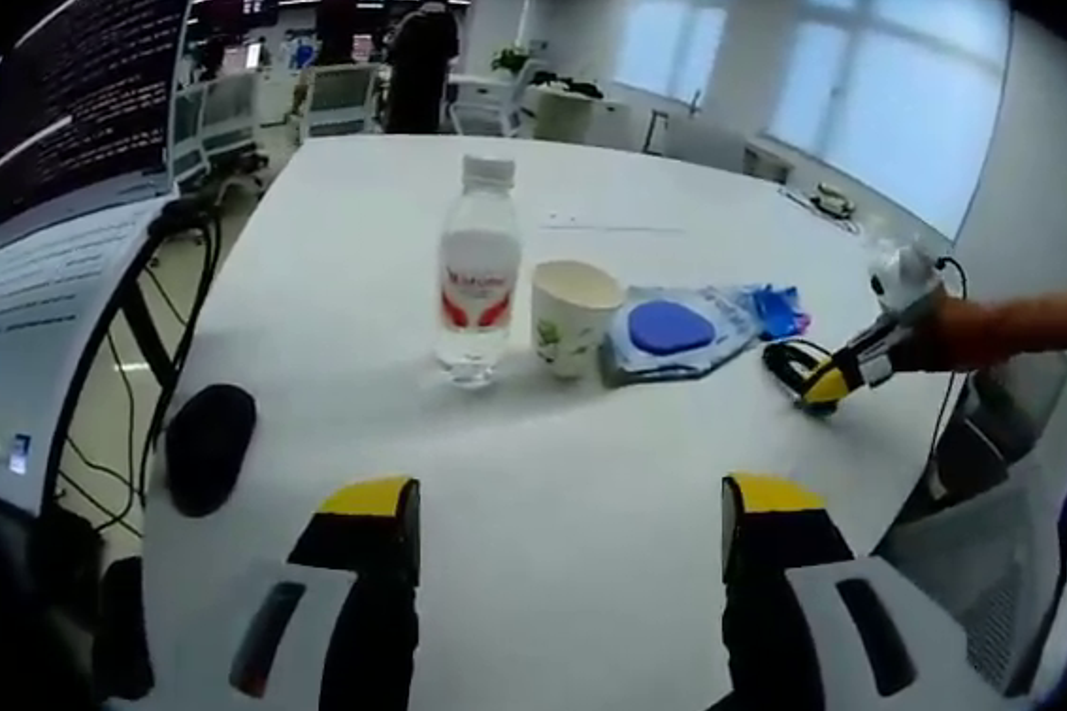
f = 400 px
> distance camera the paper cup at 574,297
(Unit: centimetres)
30.8
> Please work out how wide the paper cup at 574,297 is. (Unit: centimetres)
6.0
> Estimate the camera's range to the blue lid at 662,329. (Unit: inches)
15.8
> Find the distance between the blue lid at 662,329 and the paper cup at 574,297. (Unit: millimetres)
134
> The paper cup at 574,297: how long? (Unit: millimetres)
93
